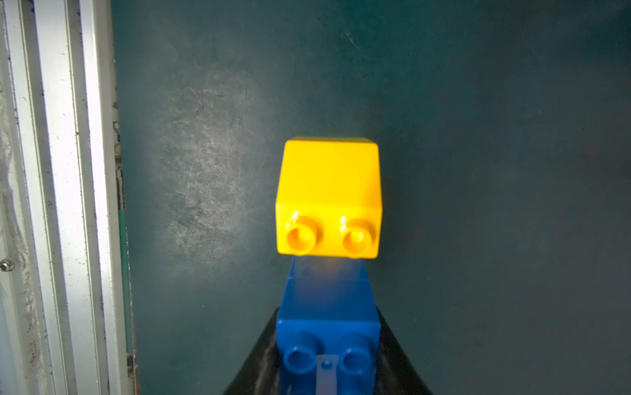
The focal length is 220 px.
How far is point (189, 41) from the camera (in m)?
0.17
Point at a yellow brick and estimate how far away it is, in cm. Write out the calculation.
Location: (328, 195)
Edges: (276, 196), (381, 199)
Apparent size = √((381 - 276)² + (199 - 196)²) = 105 px
Actual size ≈ 3.8 cm
Depth = focal length · actual size / apparent size = 220 · 3.8 / 105 = 8.0 cm
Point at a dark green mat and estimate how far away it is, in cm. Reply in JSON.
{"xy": [494, 171], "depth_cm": 21.4}
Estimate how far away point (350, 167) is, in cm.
8.5
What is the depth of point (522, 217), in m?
0.23
